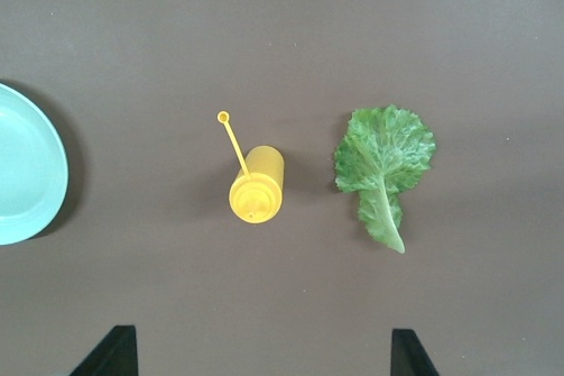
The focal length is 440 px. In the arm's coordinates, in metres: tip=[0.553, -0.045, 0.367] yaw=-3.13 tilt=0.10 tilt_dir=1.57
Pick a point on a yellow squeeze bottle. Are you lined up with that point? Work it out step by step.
Yellow squeeze bottle: at (255, 194)
Where the gripper would land: (281, 190)
Error right in the image ≈ -0.023 m
Error up in the image ≈ 0.000 m
Image right, in the arm's axes = (cos(yaw), sin(yaw)) = (cos(-3.13), sin(-3.13)) = (-1.000, -0.012)
Image up, in the arm's axes = (-sin(yaw), cos(yaw)) = (0.012, -1.000)
Move = error right × image right + error up × image up = -0.023 × (-1.000, -0.012) + 0.000 × (0.012, -1.000) = (0.023, 0.000) m
New position = tip + move = (0.553, -0.045) + (0.023, 0.000) = (0.576, -0.045) m
Distance to move = √(0.023² + 0.000²) = 0.023 m
Lined up (within 0.02 m)? 0.023 ≥ 0.02, so no
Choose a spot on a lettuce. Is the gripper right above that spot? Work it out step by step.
Lettuce: at (387, 147)
Where the gripper would land: (281, 190)
Error right in the image ≈ 0.120 m
Error up in the image ≈ 0.020 m
Image right, in the arm's axes = (cos(yaw), sin(yaw)) = (cos(-3.13), sin(-3.13)) = (-1.000, -0.012)
Image up, in the arm's axes = (-sin(yaw), cos(yaw)) = (0.012, -1.000)
Move = error right × image right + error up × image up = 0.120 × (-1.000, -0.012) + 0.020 × (0.012, -1.000) = (-0.120, -0.021) m
New position = tip + move = (0.553, -0.045) + (-0.120, -0.021) = (0.433, -0.066) m
Distance to move = √((-0.120)² + (-0.021)²) = 0.122 m
Lined up (within 0.02 m)? 0.122 ≥ 0.02, so no
